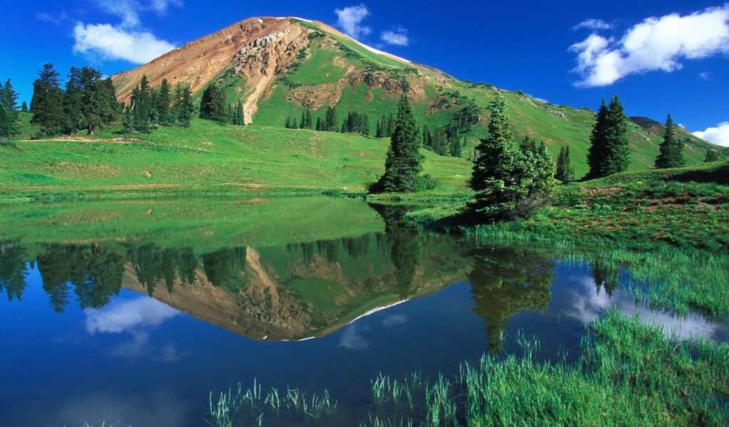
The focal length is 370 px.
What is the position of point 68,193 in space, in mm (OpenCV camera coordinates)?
(-43372, -2975, 54812)

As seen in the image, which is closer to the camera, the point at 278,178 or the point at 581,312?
the point at 581,312

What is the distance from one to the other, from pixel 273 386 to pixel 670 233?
71.2ft

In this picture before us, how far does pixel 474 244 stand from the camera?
2259 centimetres

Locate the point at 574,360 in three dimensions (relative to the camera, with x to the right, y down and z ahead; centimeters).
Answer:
(445, 312, 793)

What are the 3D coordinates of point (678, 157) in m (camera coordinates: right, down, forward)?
(61.55, -10.97, 73.38)

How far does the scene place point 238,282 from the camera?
581 inches

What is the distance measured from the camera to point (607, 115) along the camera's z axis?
201 ft

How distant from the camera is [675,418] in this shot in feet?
18.0

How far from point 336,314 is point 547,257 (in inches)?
478

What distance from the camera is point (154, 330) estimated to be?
1057cm

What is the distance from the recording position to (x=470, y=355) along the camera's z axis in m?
8.57

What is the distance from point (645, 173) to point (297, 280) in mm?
40776

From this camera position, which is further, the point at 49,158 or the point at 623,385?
the point at 49,158

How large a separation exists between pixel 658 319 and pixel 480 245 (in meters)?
12.4

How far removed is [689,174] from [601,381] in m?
35.7

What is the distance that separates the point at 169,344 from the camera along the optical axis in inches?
380

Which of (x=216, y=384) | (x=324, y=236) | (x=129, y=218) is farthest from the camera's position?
(x=129, y=218)

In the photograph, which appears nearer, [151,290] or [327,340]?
[327,340]

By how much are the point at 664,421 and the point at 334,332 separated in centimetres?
703

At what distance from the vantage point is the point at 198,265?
1725 cm

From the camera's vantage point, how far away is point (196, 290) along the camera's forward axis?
546 inches

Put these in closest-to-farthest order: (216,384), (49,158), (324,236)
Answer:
1. (216,384)
2. (324,236)
3. (49,158)
